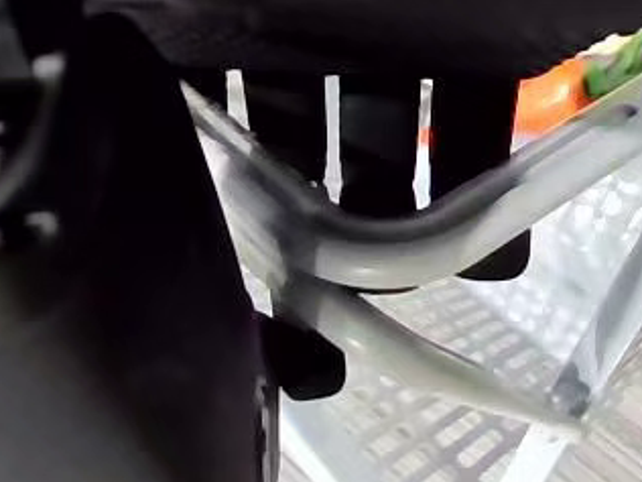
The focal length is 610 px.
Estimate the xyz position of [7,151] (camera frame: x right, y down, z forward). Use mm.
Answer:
(-22, -6, 46)

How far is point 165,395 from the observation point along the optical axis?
0.057 meters

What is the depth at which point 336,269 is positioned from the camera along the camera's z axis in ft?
0.295

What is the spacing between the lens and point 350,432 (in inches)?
11.66

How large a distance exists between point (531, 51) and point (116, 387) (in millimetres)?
56

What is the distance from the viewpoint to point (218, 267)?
0.063m

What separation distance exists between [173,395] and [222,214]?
0.018 meters

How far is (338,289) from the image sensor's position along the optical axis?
0.311ft

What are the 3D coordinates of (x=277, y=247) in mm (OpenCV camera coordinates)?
(-6, 1, 93)

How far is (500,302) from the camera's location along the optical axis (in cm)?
37.0

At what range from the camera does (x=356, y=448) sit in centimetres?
28.4

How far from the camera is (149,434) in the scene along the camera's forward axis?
0.189ft

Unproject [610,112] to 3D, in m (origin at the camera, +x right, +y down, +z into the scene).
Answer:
(0.051, -0.023, 0.103)

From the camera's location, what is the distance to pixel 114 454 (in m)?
0.057

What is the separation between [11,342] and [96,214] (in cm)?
1.0
